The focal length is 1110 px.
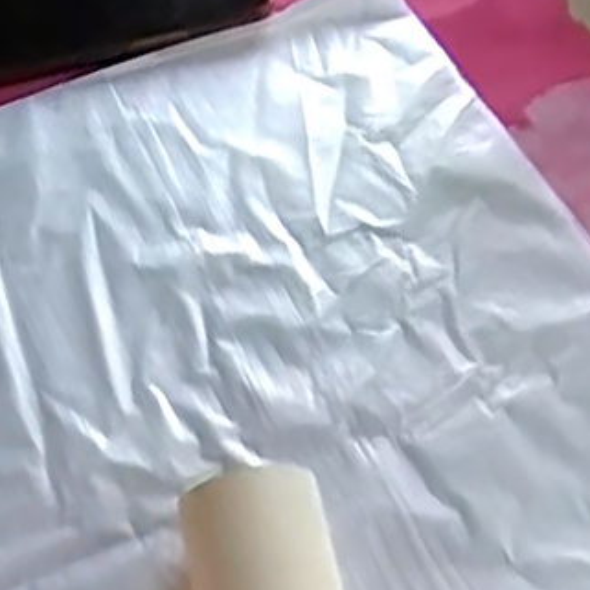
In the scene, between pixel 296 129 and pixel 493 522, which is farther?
pixel 296 129

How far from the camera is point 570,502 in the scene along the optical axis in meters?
0.344

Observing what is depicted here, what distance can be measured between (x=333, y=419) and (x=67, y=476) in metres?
0.084

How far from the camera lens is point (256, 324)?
0.366 meters

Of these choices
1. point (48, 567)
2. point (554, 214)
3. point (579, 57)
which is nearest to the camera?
point (48, 567)

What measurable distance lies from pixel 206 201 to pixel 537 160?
0.123 meters

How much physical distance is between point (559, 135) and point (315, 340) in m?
0.129

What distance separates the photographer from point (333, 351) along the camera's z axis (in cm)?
36.3

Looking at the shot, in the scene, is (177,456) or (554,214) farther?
(554,214)

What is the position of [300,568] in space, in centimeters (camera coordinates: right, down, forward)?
(0.1, 7.2, 29.7)

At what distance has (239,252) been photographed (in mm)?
378

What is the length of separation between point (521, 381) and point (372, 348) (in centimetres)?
4.8

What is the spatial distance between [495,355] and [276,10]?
0.161 metres

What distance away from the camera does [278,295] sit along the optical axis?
14.67 inches

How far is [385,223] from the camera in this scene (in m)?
0.391

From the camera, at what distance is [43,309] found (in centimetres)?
36.4

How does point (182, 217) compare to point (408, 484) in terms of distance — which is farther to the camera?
point (182, 217)

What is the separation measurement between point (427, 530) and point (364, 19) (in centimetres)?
20.5

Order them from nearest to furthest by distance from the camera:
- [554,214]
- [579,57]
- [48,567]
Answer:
[48,567] < [554,214] < [579,57]

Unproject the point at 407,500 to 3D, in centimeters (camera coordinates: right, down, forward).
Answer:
(3.3, 6.1, 34.0)

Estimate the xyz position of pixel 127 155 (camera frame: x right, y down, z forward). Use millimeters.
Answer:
(-60, -50, 396)

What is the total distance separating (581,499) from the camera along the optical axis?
344 mm

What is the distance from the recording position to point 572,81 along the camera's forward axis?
0.434 meters
